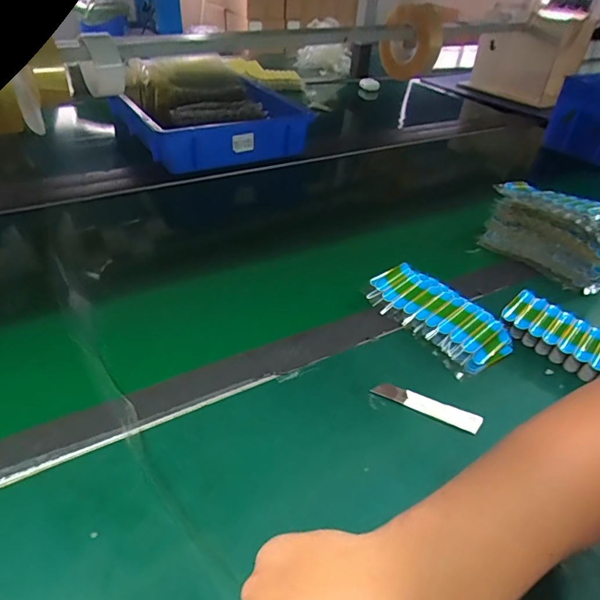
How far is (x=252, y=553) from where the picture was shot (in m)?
0.31

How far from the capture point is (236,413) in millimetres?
392

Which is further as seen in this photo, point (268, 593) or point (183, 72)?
point (183, 72)

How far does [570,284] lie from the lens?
59.0 centimetres

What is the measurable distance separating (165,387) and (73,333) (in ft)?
0.66

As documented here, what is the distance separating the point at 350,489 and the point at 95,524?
19.1cm

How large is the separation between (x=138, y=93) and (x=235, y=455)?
0.79m

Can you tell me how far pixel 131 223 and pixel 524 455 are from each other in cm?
75.1

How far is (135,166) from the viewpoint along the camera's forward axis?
39.67 inches

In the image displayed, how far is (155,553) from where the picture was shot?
0.31m

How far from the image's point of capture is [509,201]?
62.3cm

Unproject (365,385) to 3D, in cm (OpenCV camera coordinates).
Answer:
(6.4, 8.4, 43.5)

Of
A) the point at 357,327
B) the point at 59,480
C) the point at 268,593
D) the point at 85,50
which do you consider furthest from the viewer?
the point at 85,50

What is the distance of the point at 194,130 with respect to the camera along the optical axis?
704 mm

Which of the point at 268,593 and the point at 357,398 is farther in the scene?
the point at 357,398

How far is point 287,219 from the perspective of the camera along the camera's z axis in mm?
962

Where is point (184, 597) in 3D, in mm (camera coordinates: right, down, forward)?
(-75, 193, 289)

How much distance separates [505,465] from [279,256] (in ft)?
2.52

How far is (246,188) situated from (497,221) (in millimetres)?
431

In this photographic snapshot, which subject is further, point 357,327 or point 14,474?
point 357,327

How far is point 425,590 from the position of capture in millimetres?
199

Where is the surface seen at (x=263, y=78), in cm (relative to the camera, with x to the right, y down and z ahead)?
(-10.3, -62.2, 124.9)

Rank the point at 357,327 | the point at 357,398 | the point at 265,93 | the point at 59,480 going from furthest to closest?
the point at 265,93 → the point at 357,327 → the point at 357,398 → the point at 59,480
